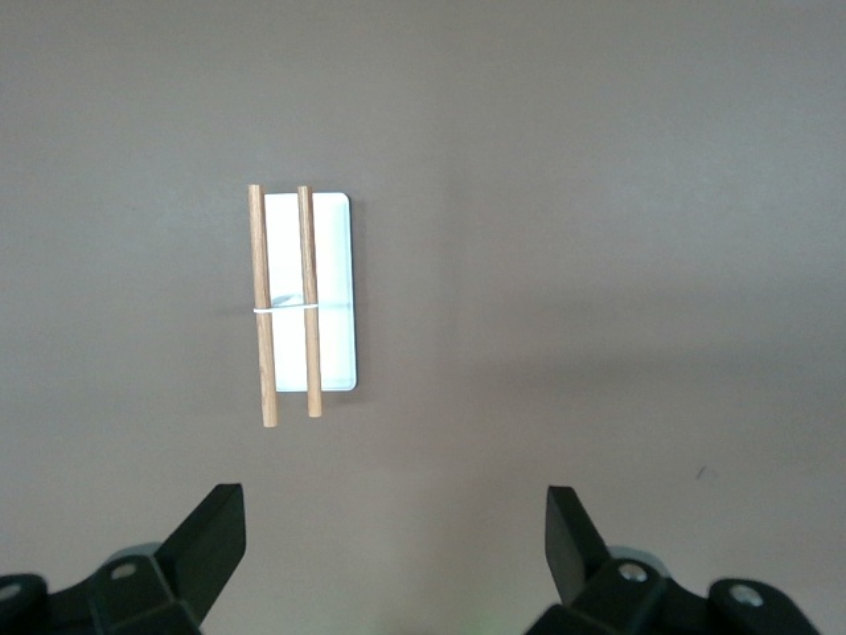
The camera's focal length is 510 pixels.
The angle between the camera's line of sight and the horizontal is 83°.
